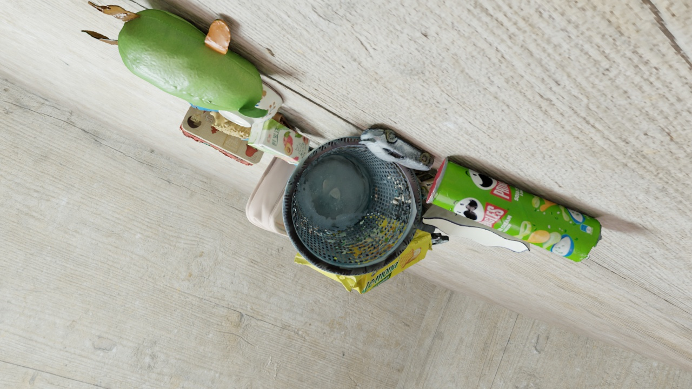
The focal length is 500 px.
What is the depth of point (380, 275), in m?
0.923
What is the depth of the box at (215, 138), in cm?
101.6
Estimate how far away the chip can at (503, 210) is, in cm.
71.5
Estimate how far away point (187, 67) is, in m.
0.611
